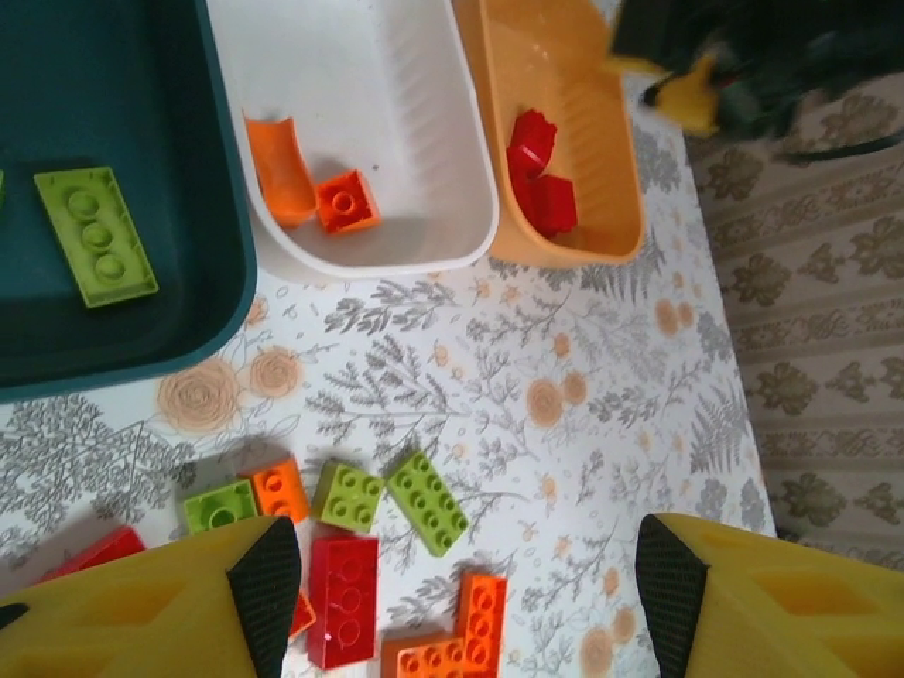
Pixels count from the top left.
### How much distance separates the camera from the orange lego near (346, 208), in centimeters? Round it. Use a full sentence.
Relative to the camera, the orange lego near (346, 208) sits at a depth of 34 cm.

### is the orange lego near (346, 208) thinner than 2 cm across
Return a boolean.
False

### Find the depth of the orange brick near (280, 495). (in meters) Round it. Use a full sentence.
The z-distance from the camera to the orange brick near (280, 495) is 0.28 m.

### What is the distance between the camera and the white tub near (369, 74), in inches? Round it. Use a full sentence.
From the lens, the white tub near (369, 74) is about 15 in away.

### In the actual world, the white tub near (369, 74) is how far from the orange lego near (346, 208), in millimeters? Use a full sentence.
Going straight from the white tub near (369, 74) to the orange lego near (346, 208) covers 120 mm.

